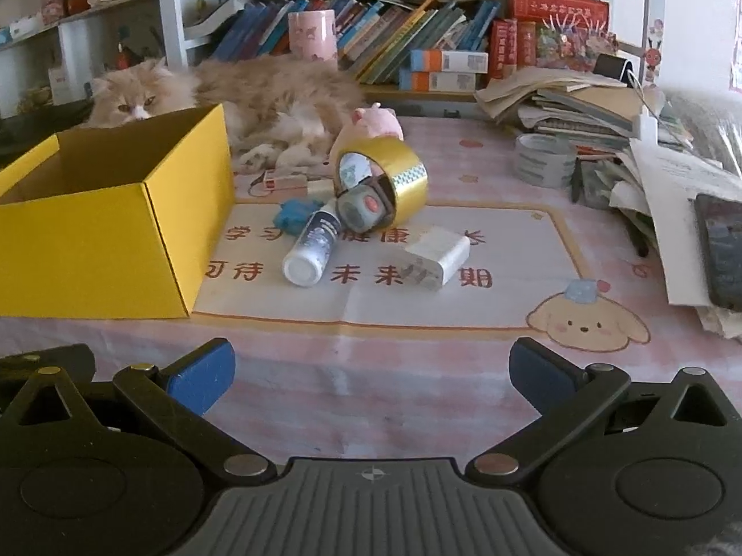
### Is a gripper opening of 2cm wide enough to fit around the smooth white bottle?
No

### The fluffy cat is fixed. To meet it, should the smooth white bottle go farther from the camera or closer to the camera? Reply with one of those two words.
farther

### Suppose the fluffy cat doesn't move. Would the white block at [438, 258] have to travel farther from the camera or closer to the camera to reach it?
farther

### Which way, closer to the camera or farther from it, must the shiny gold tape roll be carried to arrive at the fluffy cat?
farther

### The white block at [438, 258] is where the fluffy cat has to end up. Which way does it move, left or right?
right

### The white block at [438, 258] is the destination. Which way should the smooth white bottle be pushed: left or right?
right

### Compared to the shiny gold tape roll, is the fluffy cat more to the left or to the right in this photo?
left

